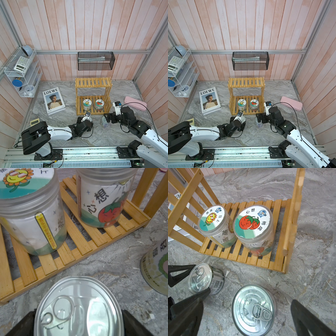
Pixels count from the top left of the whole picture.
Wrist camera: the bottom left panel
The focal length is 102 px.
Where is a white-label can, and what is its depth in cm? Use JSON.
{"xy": [77, 313], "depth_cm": 8.6}
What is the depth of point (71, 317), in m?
0.085
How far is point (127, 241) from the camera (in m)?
0.191
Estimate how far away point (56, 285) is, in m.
0.096
